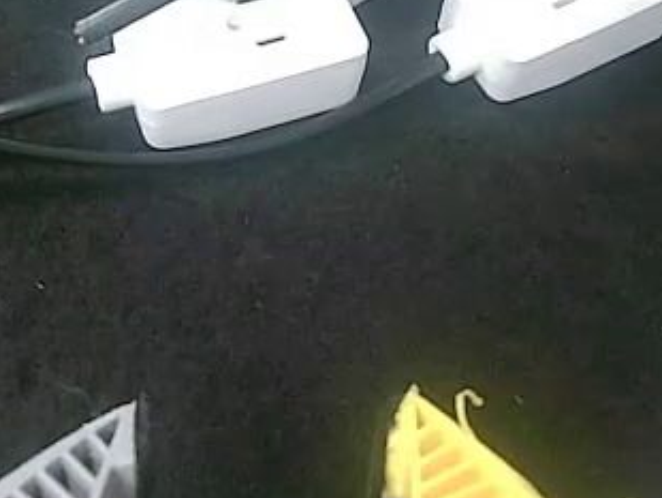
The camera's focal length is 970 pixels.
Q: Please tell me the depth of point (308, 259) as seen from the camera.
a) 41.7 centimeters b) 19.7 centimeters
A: b
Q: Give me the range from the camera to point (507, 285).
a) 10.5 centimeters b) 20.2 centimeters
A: b
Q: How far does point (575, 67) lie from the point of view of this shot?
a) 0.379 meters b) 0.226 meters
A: b
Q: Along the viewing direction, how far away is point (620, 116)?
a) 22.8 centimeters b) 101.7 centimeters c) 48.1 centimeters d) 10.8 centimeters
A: a
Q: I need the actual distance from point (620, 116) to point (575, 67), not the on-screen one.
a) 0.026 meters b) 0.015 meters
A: b
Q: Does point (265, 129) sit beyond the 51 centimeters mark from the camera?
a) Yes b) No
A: b
